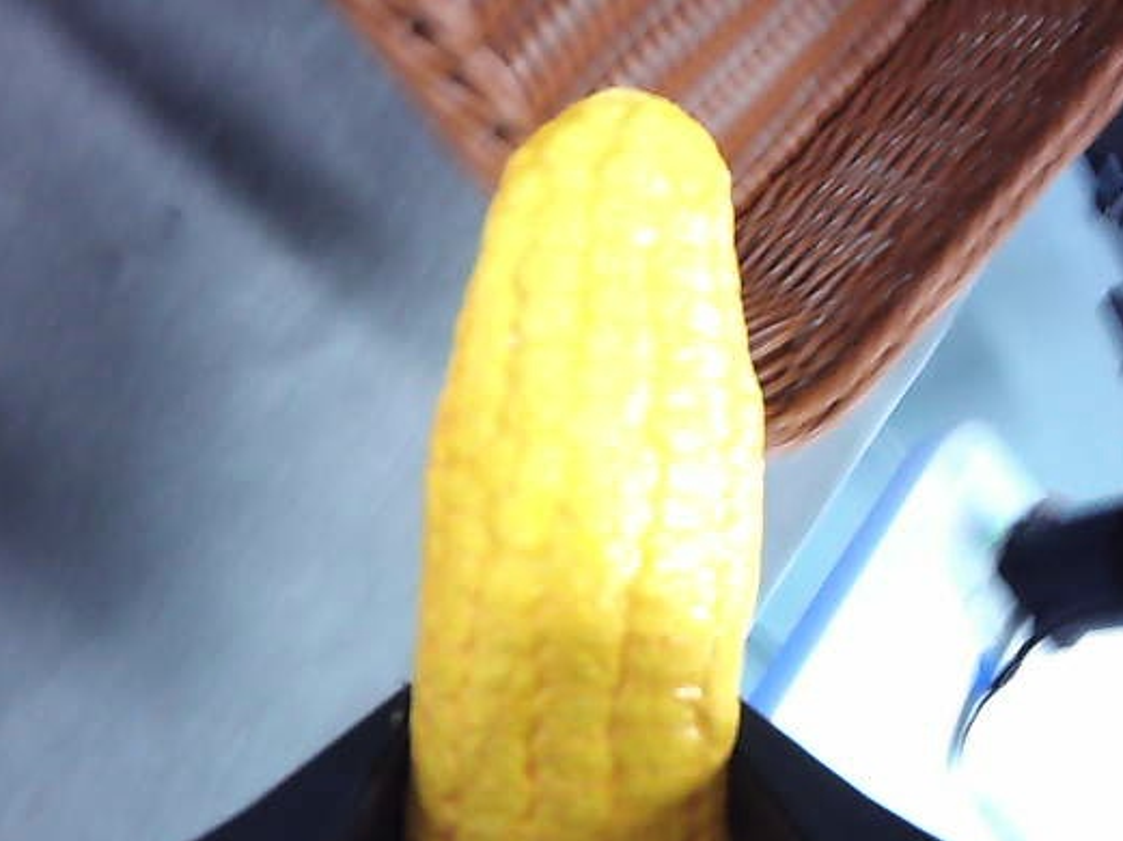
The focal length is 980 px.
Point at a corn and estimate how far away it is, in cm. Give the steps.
Position in the image: (598, 434)
Edges: (425, 555), (755, 572)
Size in the image = √((755 − 425)² + (572 − 555)²) = 330 px
Real size ≈ 3.7 cm
Depth = focal length × real size / size in the image = 980 × 3.7 / 330 = 11.0 cm
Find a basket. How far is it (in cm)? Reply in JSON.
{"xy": [891, 128], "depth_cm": 30.2}
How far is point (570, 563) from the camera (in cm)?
10.2
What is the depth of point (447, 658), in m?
0.11
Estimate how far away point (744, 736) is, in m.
0.11
